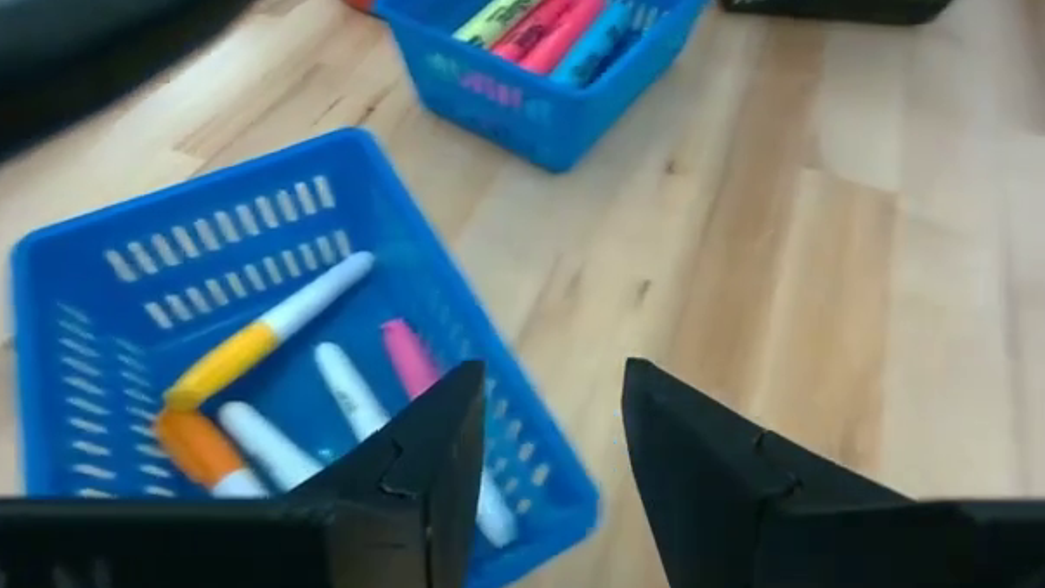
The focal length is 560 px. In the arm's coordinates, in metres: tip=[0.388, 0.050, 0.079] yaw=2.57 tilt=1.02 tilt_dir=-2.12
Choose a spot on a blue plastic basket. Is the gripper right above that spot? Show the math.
Blue plastic basket: at (68, 269)
Going straight down, the gripper lands at: (552, 447)
Gap right in the picture ≈ -0.146 m
Gap up in the picture ≈ 0.056 m
Picture right, in the arm's axes = (cos(yaw), sin(yaw)) = (cos(2.57), sin(2.57)) = (-0.841, 0.541)
Picture up, in the arm's axes = (-sin(yaw), cos(yaw)) = (-0.541, -0.841)
Move = gap right × picture right + gap up × picture up = -0.146 × (-0.841, 0.541) + 0.056 × (-0.541, -0.841) = (0.092, -0.126) m
Target = tip + move = (0.388, 0.050) + (0.092, -0.126) = (0.480, -0.076) m
Length of the move = √(0.092² + (-0.126)²) = 0.156 m
Lined up (within 0.02 m)? 0.156 ≥ 0.02, so no
